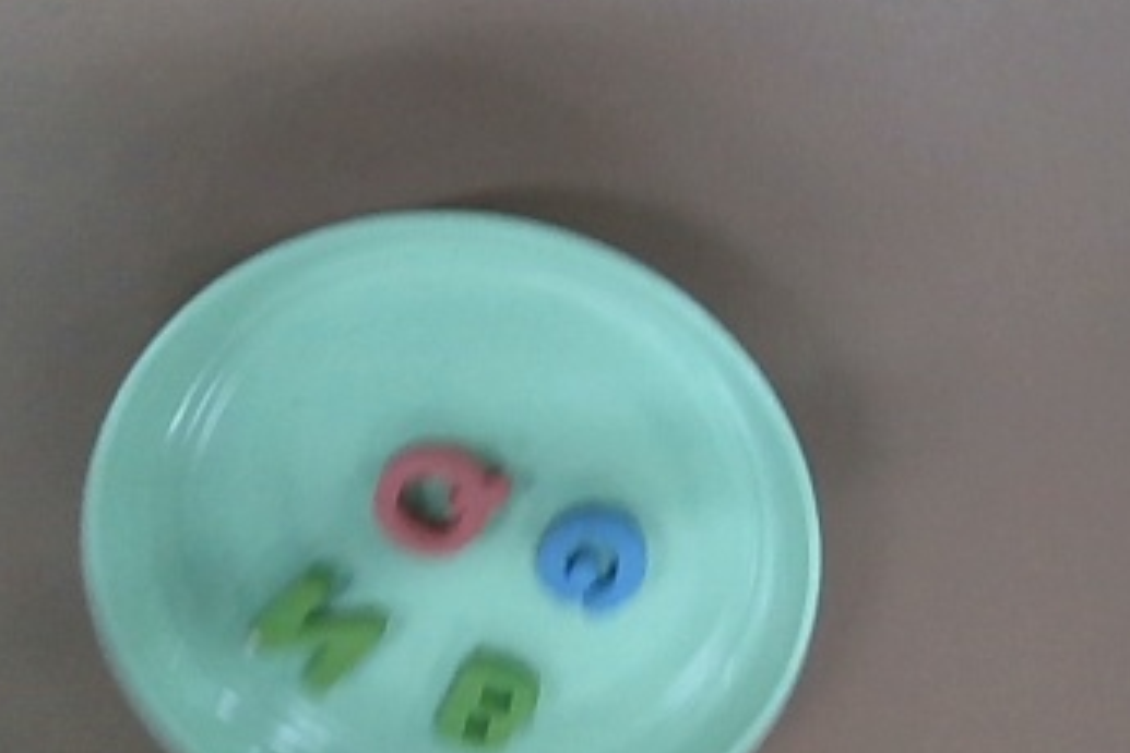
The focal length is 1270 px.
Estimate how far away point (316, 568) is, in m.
0.367
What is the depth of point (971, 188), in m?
0.345
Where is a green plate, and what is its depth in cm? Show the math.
Location: (371, 338)
Edge pixels: (83, 545), (820, 545)
Apparent span = 820 - 83 = 737 px
Physical span ≈ 19.8 cm
Distance = focal length * physical span / apparent span = 1270 * 19.8 / 737 = 34.1 cm
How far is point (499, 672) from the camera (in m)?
0.377
